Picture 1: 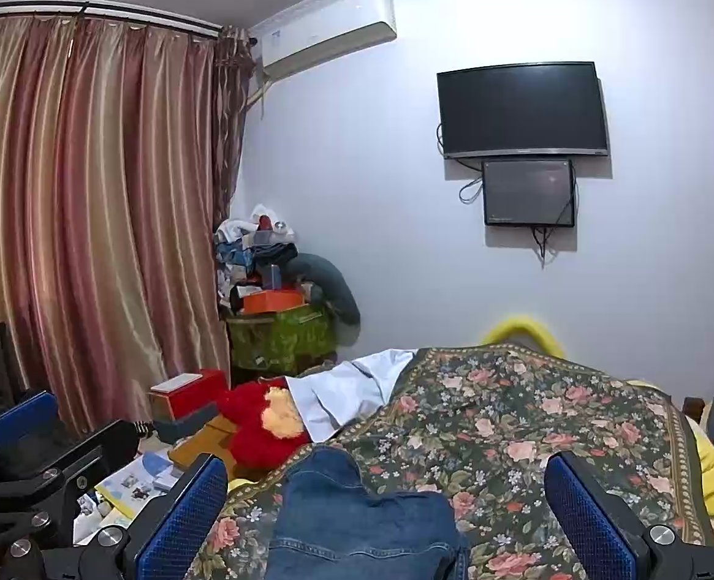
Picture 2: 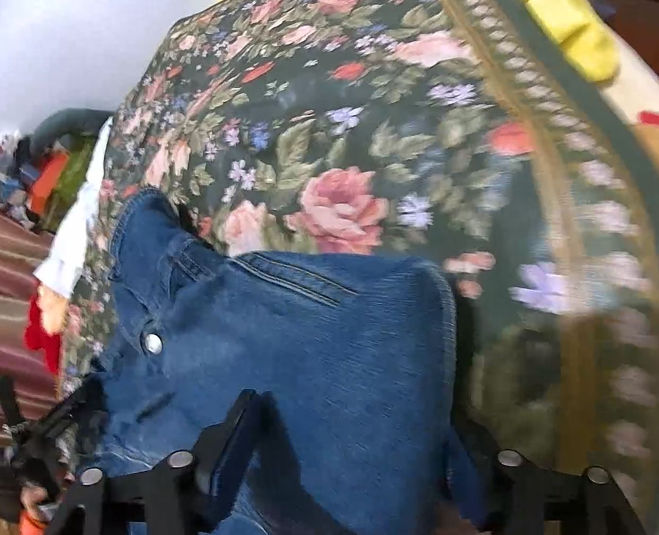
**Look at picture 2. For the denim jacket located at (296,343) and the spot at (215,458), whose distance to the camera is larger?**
The denim jacket located at (296,343), I'd say.

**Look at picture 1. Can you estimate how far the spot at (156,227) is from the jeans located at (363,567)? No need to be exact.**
Roughly 1.9 metres in a straight line.

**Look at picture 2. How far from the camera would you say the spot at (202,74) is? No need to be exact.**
The camera is 0.4 metres from the spot at (202,74).

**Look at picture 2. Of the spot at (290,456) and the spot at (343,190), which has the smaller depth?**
It looks like the spot at (290,456) is nearer.

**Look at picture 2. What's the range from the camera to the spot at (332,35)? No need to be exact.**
Roughly 0.2 metres from the viewpoint.

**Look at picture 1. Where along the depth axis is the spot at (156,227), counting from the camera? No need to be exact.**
Somewhere near 1.8 metres.

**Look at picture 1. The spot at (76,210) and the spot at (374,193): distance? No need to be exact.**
Best guess: 1.5 metres.

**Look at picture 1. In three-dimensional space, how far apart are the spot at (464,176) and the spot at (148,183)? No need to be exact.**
Somewhere around 1.6 metres.

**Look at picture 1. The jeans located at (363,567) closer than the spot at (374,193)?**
yes

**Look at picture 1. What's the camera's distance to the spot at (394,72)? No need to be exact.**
The depth is 1.8 metres.

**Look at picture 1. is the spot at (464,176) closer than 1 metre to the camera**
no

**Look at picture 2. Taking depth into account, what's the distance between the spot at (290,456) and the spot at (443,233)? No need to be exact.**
0.1 metres

